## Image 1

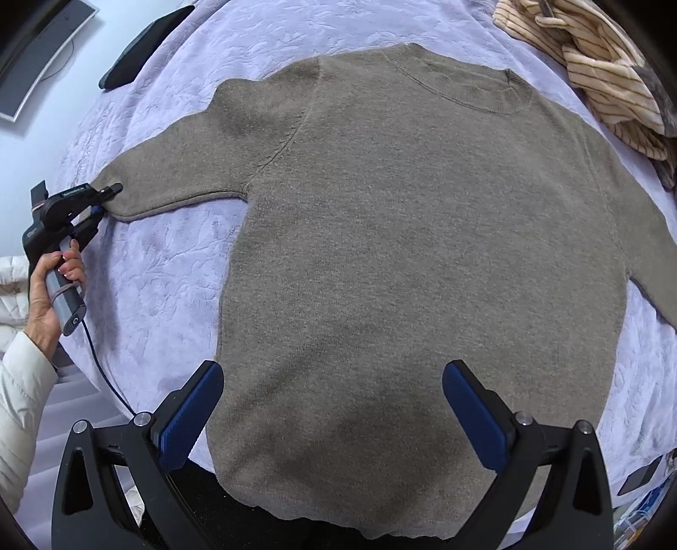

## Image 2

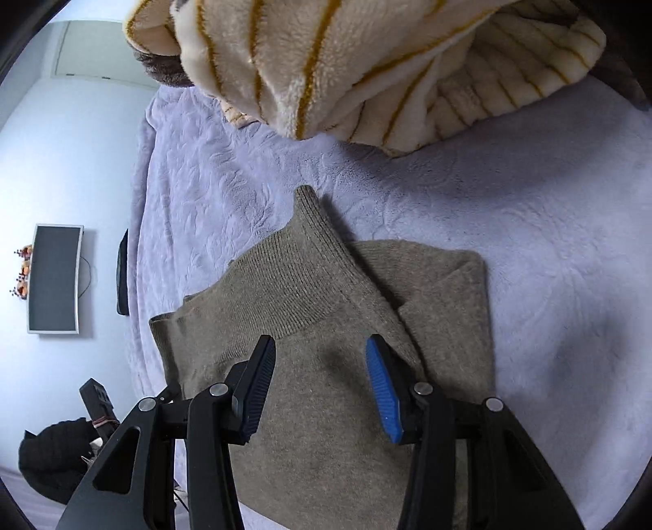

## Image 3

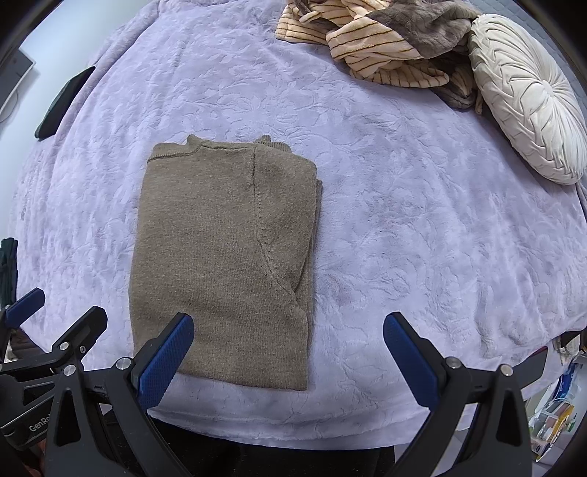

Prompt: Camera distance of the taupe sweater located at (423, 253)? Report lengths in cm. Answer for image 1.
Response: 18.8 centimetres

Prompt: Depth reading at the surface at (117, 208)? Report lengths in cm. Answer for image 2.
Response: 106.7 centimetres

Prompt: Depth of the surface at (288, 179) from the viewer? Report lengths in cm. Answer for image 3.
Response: 22.6 centimetres

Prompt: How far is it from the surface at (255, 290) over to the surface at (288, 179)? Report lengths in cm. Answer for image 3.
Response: 11.6 centimetres

